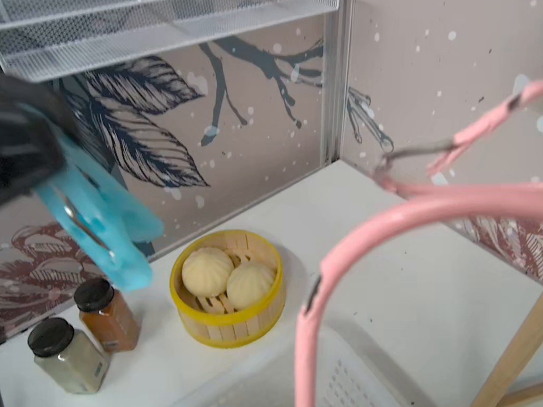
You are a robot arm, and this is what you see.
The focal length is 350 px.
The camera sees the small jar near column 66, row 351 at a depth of 41 centimeters.
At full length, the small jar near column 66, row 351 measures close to 11 centimeters.
